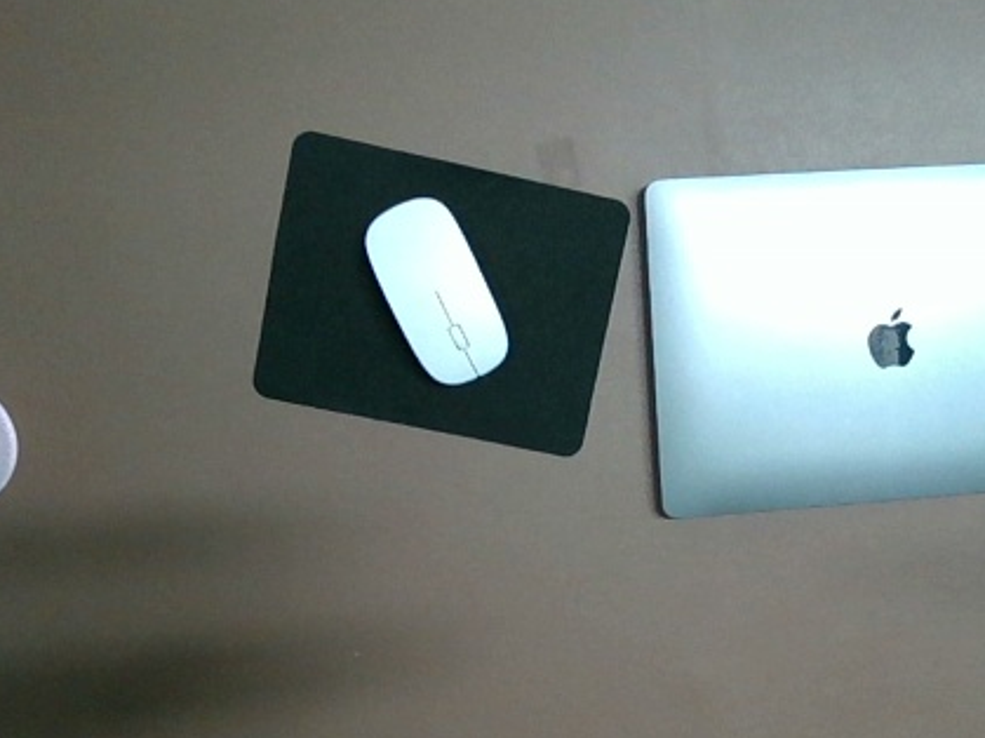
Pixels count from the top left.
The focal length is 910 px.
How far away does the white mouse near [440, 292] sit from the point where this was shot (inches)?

Approximately 21.2 inches.

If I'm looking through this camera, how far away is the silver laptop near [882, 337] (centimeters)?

Approximately 57.7 centimeters.

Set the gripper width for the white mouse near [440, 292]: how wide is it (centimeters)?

Approximately 5.7 centimeters.

